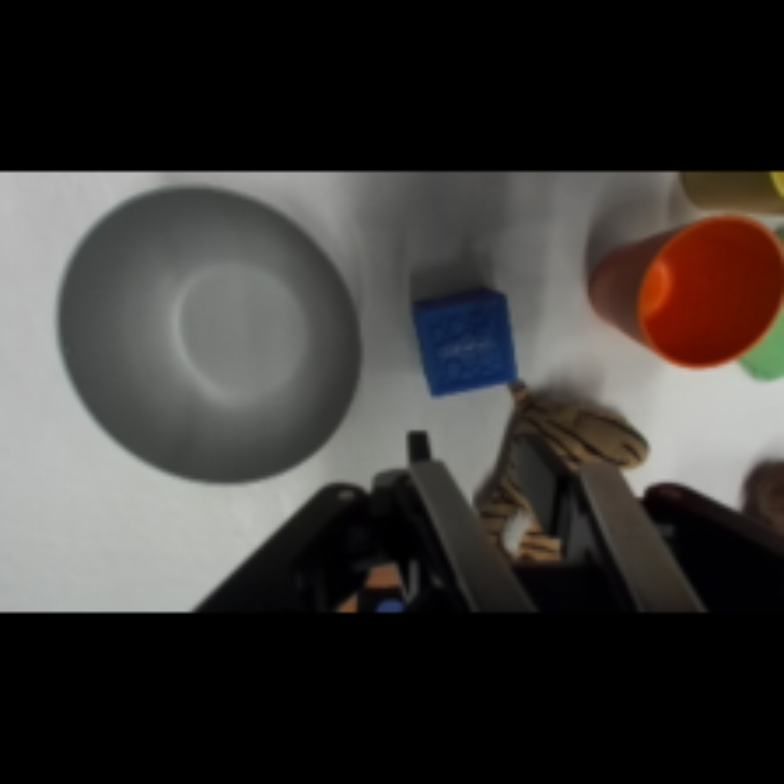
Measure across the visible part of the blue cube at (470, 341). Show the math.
Real size ≈ 5.9 cm
Endpoints: (420, 351), (513, 333)
Size in the image = √((513 - 420)² + (351 - 333)²) = 95 px
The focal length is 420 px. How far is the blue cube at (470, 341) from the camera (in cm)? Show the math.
Distance = focal length × real size / size in the image = 420 × 5.9 / 95 = 26.1 cm
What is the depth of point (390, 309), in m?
0.308
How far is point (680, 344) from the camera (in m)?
0.268
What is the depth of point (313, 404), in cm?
30.5
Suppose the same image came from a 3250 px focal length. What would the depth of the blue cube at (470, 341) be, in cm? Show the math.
Distance = focal length × real size / size in the image = 3250 × 5.9 / 95 = 201.8 cm
